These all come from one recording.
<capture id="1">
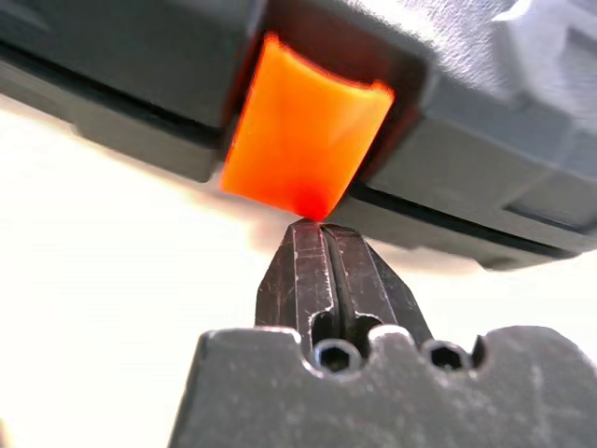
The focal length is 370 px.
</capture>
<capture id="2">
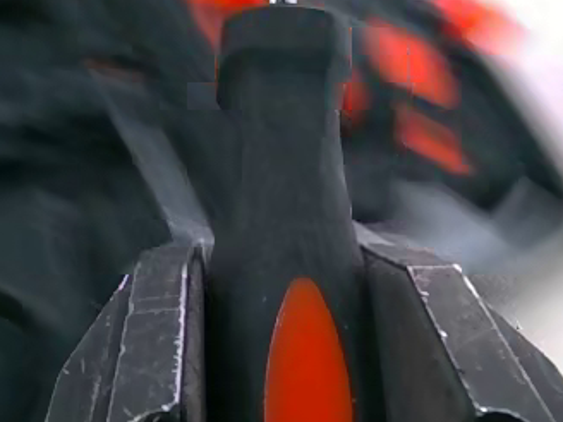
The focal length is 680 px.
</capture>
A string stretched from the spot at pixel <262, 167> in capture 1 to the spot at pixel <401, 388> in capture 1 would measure 2.1 inches.
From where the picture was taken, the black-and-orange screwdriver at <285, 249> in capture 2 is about 3.3 inches away.
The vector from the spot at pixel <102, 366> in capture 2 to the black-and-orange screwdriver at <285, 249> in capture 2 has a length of 1.1 inches.
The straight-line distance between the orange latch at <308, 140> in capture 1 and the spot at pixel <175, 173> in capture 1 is 2.1 inches.
